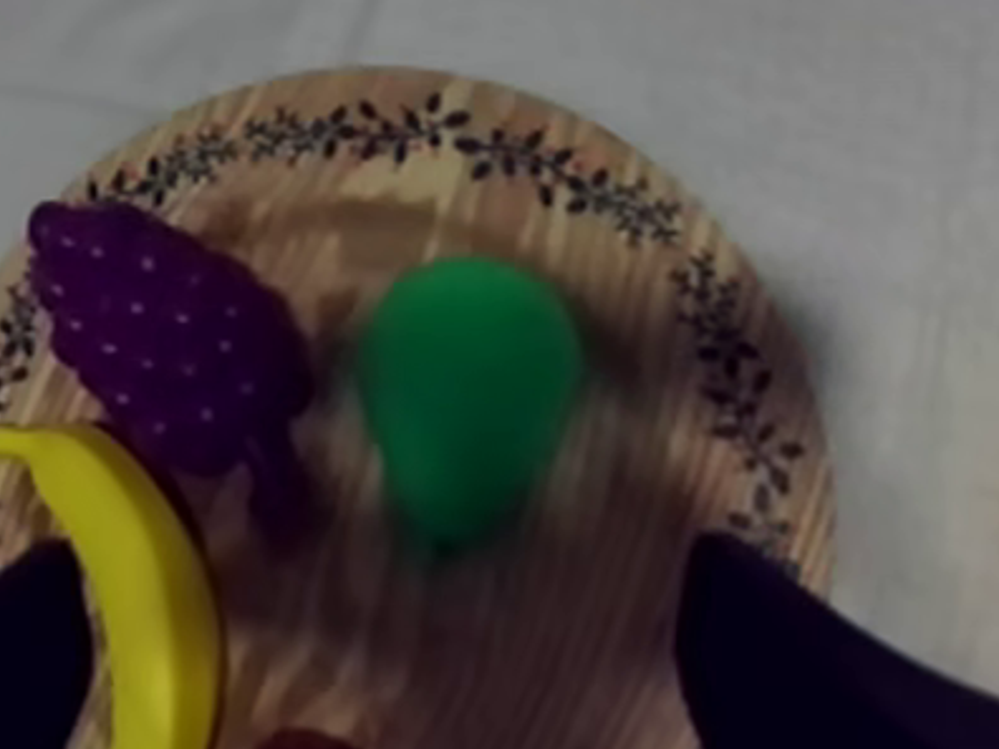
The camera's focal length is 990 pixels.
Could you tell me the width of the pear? approximately 5.9 cm
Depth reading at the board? approximately 28.6 cm
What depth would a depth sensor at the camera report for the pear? approximately 25.6 cm
